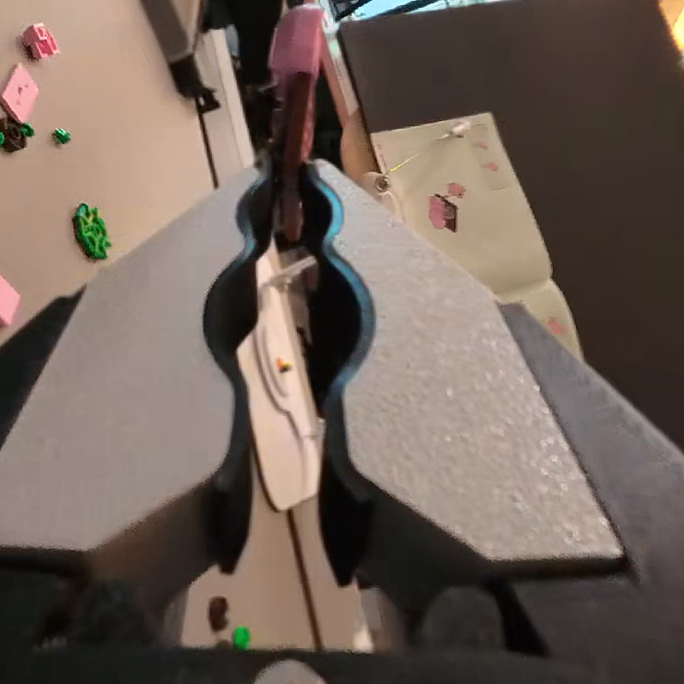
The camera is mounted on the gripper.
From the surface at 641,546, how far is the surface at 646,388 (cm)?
48.9 centimeters.

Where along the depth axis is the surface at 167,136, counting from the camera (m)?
0.488 meters.

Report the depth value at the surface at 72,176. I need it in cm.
33.3 centimeters.

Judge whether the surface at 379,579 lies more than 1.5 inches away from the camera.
Yes.

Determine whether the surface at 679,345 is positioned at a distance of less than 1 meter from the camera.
Yes.

